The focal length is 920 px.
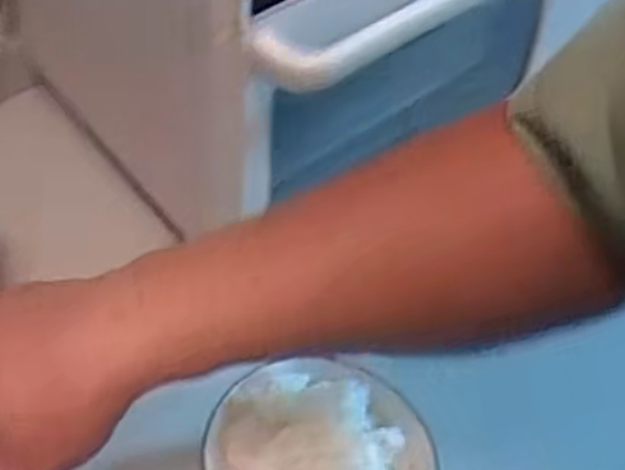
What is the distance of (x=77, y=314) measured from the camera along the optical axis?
0.386m

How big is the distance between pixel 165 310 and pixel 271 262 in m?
0.048

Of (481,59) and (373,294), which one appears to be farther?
(481,59)

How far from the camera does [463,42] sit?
678mm

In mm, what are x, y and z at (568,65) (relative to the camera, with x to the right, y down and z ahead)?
(99, -67, 381)

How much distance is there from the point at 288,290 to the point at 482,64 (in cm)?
36.6

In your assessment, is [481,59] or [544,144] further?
[481,59]

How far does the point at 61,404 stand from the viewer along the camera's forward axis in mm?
368

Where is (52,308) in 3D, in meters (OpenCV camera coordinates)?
(-0.113, 0.033, 0.393)

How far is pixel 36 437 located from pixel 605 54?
267 mm

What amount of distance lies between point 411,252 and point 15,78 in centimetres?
54.0

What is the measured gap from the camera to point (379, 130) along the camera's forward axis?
725 mm

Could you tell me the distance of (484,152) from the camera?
39.5cm

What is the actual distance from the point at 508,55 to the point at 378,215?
1.111 ft

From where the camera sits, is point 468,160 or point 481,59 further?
point 481,59

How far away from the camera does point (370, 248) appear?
0.390m

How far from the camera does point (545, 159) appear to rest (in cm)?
38.2

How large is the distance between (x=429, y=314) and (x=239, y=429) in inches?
7.00

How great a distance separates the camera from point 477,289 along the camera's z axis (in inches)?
15.72

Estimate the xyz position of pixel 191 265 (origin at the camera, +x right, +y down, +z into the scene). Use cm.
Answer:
(-5.1, 1.3, 39.2)

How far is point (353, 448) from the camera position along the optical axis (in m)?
0.523
